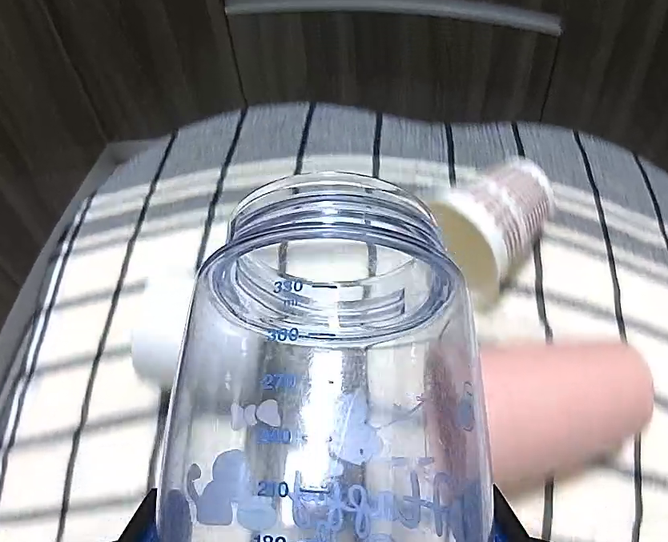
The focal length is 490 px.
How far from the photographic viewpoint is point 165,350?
0.239 metres

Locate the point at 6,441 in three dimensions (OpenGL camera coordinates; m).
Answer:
(-0.227, -0.106, -0.270)

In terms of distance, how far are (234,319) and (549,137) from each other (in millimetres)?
410

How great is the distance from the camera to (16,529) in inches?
9.14

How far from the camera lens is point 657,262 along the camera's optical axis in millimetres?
326

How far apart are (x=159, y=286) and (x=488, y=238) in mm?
179

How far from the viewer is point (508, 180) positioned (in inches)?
11.73

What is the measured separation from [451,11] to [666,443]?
75.7cm

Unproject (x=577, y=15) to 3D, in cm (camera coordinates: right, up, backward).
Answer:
(40.7, 45.9, -69.2)

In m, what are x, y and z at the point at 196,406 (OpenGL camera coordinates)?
(-0.027, -0.026, -0.091)

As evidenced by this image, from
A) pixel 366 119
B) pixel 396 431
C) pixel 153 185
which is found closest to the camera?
pixel 396 431

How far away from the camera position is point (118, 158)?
1179mm

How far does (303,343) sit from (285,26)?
886mm

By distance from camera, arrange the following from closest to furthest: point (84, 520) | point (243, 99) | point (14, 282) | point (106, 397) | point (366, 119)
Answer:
point (84, 520)
point (106, 397)
point (366, 119)
point (14, 282)
point (243, 99)

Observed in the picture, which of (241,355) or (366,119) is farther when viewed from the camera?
(366,119)

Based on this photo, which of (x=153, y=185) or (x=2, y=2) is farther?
(x=2, y=2)

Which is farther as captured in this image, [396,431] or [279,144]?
[279,144]

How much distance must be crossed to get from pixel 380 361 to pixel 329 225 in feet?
0.107

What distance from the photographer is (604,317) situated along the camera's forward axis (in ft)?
0.985

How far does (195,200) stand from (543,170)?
0.946 ft

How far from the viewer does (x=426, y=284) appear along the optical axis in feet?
0.337

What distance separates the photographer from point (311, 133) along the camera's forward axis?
43.1cm

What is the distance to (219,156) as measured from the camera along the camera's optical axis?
422 mm
